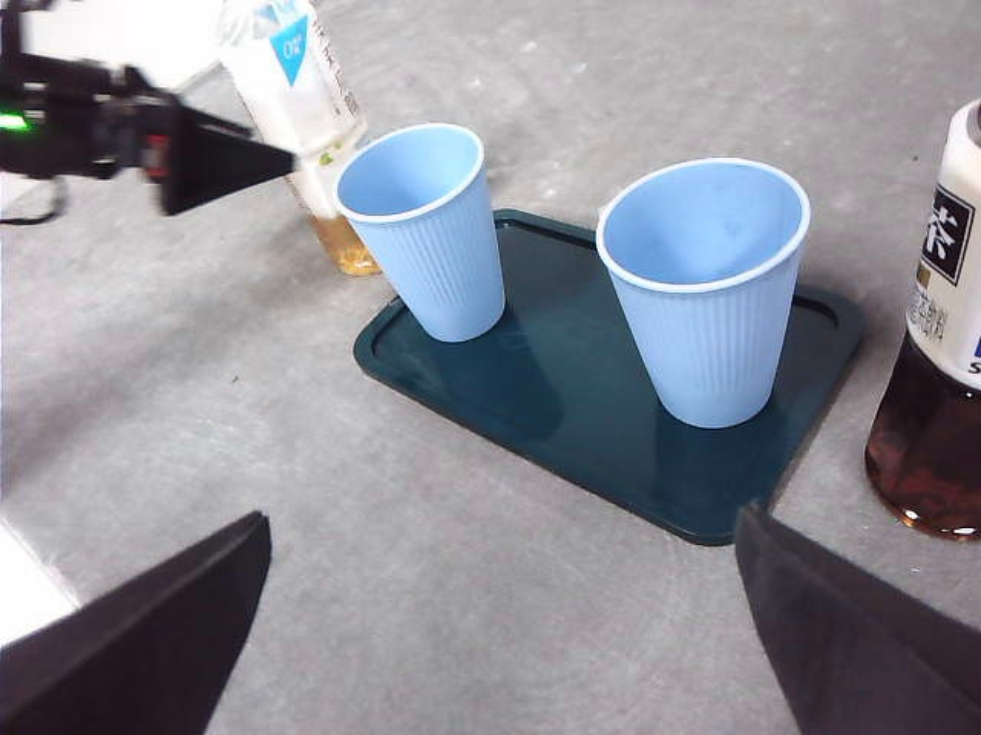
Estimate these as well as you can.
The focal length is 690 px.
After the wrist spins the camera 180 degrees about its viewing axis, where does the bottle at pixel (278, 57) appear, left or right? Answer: right
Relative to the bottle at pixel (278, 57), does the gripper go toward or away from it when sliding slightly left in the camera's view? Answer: toward
